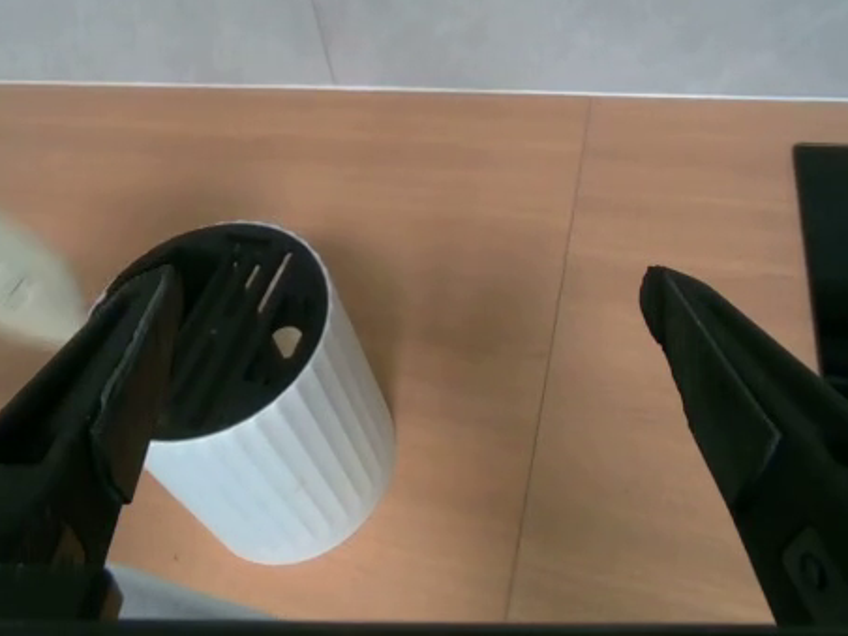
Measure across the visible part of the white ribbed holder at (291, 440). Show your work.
Actual span ≈ 14.8 cm
Opposite edges: (216, 533), (363, 355)
Span in the image = √((363 - 216)² + (533 - 355)²) = 231 px
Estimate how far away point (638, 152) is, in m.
0.64
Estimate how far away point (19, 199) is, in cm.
83.6
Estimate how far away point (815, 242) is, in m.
0.53
